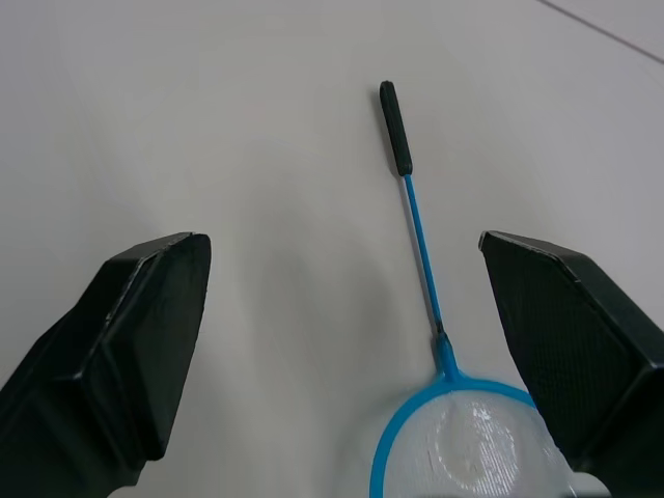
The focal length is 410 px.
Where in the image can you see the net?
[440, 341]

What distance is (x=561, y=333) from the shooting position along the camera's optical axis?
0.226 feet

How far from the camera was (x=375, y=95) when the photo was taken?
0.186 meters

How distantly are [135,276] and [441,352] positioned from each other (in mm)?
110

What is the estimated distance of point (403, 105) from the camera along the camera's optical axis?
18.4cm

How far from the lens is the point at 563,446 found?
0.069 m

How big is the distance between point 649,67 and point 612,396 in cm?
23.9

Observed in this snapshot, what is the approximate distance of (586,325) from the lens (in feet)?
0.207

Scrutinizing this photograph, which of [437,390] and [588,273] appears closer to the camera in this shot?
[588,273]

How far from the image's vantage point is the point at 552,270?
70 mm

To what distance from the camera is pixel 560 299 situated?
0.069 m

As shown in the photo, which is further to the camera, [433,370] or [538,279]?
[433,370]

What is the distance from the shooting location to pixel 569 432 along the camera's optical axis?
68 millimetres

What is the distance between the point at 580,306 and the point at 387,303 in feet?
0.290

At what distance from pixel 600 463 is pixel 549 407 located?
12 mm

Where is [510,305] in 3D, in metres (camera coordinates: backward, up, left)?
(-0.086, -0.013, -0.039)

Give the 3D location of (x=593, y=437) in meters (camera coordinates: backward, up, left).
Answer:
(-0.063, -0.030, -0.042)

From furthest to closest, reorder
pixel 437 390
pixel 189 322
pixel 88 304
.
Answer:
pixel 437 390 > pixel 189 322 > pixel 88 304
